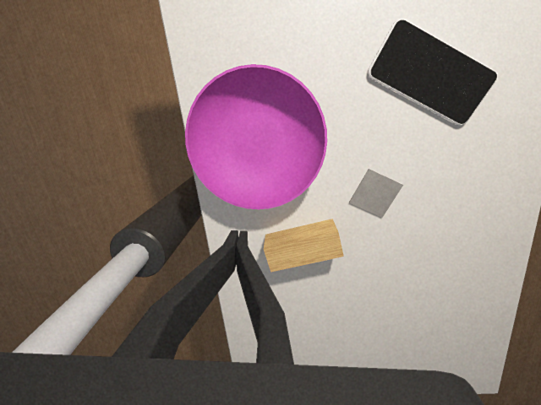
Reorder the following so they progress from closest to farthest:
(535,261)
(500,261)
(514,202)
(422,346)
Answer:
1. (514,202)
2. (500,261)
3. (422,346)
4. (535,261)

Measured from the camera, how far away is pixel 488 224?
41.7 cm

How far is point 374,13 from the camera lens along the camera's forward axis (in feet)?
1.094

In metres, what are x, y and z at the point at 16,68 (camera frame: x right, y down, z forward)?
(-1.117, -0.589, 1.201)

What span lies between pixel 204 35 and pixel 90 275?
64.74 inches

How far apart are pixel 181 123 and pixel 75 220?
791 mm

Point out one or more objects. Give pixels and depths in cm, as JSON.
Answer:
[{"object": "bowl", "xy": [256, 137], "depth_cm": 38.5}, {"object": "block", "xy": [303, 245], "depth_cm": 38.9}, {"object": "tile", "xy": [375, 193], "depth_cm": 40.5}, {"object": "phone", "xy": [431, 72], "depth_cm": 34.5}]

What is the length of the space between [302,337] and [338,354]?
8.0 cm

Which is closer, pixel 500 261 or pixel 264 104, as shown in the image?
pixel 264 104

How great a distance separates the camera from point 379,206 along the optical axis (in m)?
0.412

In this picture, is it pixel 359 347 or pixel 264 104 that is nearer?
pixel 264 104

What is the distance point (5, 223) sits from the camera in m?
1.461

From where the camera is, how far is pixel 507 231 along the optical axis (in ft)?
1.375

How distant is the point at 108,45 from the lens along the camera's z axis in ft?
3.786

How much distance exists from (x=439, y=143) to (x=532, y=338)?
1.927m

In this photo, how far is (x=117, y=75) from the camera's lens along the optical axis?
1.192 metres

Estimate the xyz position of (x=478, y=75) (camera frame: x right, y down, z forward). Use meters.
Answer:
(0.261, -0.160, 0.344)

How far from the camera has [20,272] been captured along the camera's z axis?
1.562m
